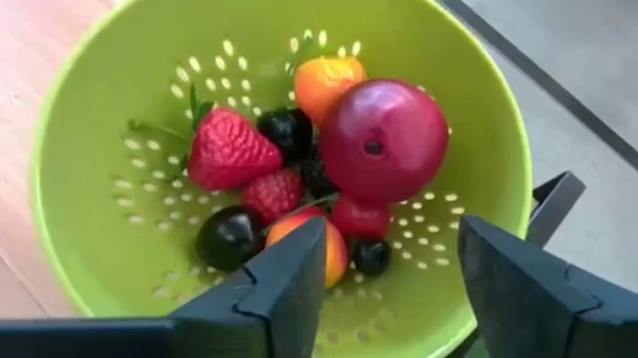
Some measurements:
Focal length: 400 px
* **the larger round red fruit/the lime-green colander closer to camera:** The larger round red fruit.
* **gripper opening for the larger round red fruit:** 4.7 centimetres.
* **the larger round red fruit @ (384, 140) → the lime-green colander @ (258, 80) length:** 7.1 centimetres.
